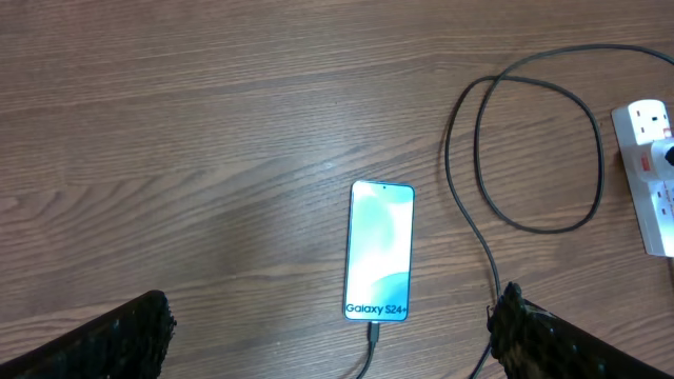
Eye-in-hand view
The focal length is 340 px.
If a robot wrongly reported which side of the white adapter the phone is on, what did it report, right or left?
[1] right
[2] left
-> [1]
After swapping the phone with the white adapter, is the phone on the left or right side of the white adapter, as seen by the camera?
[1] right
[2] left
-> [1]
